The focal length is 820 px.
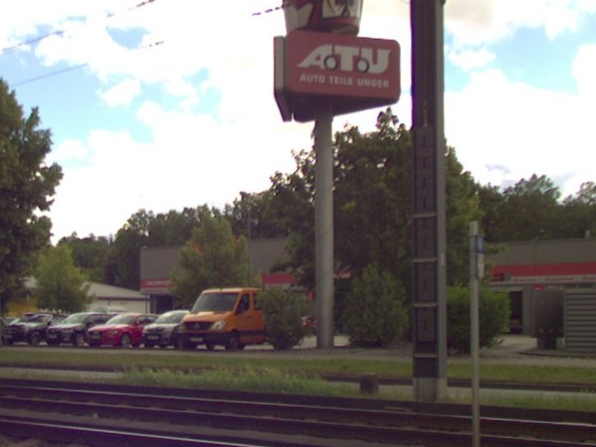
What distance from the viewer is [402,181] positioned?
3285 centimetres

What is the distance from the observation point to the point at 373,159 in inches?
1275

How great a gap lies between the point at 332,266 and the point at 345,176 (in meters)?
4.26

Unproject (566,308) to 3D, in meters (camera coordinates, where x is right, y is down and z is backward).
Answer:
(8.92, 2.92, -30.78)

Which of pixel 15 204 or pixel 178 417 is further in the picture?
pixel 15 204

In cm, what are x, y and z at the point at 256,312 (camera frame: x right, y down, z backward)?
(-155, 314, -3064)

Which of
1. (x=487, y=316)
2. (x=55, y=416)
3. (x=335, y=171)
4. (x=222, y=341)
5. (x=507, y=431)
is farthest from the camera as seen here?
(x=335, y=171)

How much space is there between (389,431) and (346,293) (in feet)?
76.9

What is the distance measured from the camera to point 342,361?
22750mm

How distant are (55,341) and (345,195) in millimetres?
12938

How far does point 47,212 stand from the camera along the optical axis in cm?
3012

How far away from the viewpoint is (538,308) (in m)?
34.6

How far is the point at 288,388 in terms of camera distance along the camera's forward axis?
12567 mm

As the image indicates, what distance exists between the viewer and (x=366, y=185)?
3154 centimetres

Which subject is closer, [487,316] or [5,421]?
[487,316]

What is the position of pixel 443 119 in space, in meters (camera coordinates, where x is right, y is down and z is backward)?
(1.87, -1.33, -11.96)

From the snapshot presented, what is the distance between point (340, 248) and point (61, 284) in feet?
90.0

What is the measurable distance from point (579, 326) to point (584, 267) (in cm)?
3424

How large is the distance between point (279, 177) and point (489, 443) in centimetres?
2552

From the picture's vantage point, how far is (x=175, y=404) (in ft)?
39.6

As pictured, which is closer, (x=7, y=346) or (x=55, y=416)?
(x=55, y=416)

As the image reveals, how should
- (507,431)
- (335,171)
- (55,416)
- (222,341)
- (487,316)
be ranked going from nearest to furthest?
(487,316)
(507,431)
(55,416)
(222,341)
(335,171)

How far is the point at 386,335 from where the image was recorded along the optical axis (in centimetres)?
2874
